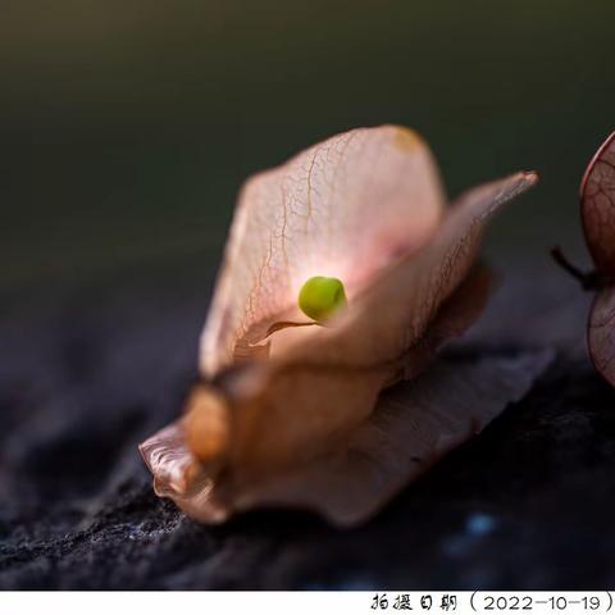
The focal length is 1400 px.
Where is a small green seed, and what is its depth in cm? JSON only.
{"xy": [322, 297], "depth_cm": 14.2}
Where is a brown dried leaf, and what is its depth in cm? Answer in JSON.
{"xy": [365, 447], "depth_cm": 12.6}
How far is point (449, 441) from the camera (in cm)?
12.7
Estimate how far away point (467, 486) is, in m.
0.126
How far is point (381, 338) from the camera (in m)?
0.125
